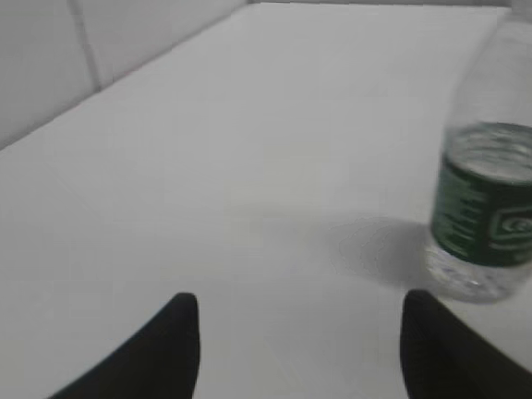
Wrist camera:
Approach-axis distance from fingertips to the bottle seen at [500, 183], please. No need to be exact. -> About 9 cm, forward only.
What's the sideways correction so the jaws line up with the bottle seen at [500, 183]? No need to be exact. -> 9 cm to the right or so.
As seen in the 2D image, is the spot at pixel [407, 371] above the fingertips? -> No.
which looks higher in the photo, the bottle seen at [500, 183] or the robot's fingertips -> The bottle seen at [500, 183] is higher in the photo.
